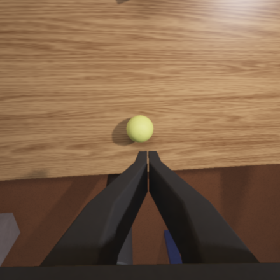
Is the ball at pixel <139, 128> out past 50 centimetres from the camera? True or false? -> False
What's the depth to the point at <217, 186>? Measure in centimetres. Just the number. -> 136.8
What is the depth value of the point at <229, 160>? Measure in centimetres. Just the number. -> 33.1
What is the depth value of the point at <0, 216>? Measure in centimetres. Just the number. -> 131.1
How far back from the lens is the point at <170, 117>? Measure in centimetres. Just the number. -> 28.9
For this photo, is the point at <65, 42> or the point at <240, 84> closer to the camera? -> point at <65, 42>
